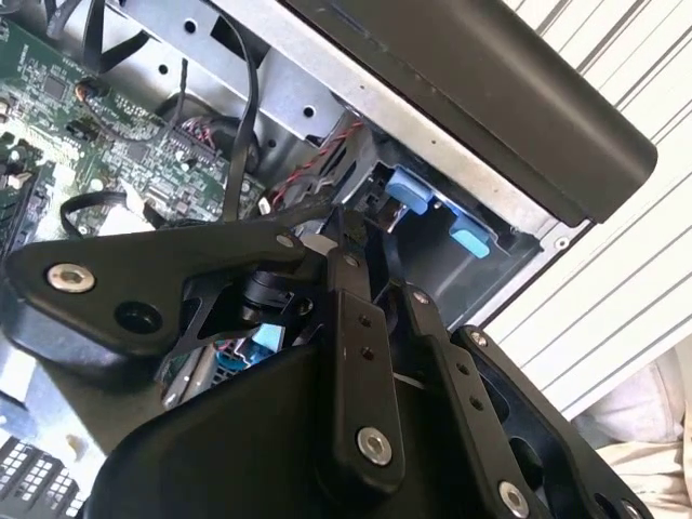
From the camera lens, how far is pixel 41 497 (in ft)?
1.077

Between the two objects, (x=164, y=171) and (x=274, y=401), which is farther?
(x=164, y=171)

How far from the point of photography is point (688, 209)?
1.073 ft

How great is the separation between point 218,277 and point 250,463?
0.136 feet

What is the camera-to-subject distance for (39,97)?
0.887 feet

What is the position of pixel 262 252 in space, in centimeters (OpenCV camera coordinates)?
(-1.9, -0.1, 10.0)

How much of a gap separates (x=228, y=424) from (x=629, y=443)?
2.644 ft

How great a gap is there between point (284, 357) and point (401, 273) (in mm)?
61

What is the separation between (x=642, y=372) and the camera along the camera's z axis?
0.642 m

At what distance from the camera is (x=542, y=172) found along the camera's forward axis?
0.451ft

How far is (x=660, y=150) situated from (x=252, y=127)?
0.960ft

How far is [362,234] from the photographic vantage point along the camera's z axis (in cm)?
13.9

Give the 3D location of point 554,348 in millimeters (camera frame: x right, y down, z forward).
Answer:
(195, 84, 397)

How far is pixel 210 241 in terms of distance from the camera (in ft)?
0.308

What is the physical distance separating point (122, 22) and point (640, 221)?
0.394m

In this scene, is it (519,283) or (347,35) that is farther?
(519,283)

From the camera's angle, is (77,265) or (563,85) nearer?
(77,265)

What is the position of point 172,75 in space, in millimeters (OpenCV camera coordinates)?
(-112, -119, 275)

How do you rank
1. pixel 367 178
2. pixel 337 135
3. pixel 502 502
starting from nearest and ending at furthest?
pixel 502 502
pixel 367 178
pixel 337 135

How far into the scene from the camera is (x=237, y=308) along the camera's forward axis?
0.340 feet

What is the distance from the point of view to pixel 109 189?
0.298 meters

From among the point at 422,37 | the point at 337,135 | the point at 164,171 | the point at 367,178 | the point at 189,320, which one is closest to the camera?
the point at 189,320
